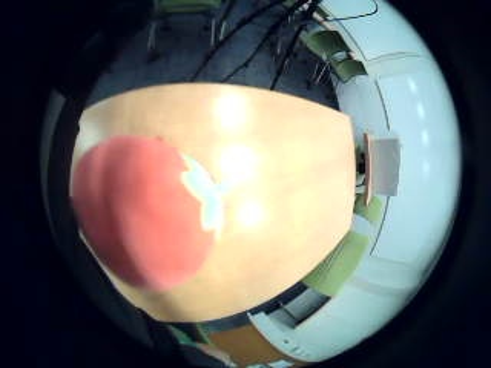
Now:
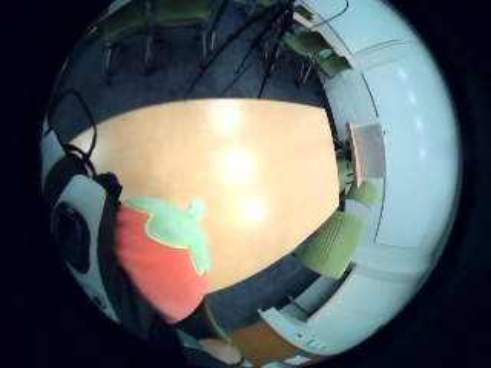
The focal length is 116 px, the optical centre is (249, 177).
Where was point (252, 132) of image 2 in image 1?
[266, 138]
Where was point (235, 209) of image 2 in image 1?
[230, 258]
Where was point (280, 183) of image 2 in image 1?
[297, 216]
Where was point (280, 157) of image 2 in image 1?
[302, 179]
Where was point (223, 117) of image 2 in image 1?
[217, 108]
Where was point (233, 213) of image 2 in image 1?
[227, 263]
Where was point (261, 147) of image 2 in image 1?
[278, 165]
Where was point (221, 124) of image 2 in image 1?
[213, 122]
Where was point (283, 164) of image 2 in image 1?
[304, 190]
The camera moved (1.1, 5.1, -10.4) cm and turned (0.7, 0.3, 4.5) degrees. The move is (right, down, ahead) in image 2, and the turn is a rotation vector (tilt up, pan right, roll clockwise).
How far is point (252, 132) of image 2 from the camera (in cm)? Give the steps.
Match in image 1: (266, 138)
Lens distortion: small
Corrected for the turn = (266, 138) rotated by (-0.7, -0.3, -4.5) degrees = (262, 138)
Disparity in x = 262 − 252 = 10 px
Pixels from centre = 262 − 249 = 13 px
Depth = (focal length × move right − pixels from centre × move ahead) ÷ disparity = (116 × 1.1 − 13 × (-10.4)) ÷ 10 = (127.6 − (-135.2)) ÷ 10 = 262.8 ÷ 10 = 26.3 cm
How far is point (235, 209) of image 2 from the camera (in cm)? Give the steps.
Match in image 1: (230, 258)
Lens distortion: too large to triangulate
Depth by eye ≈ 24.7 cm
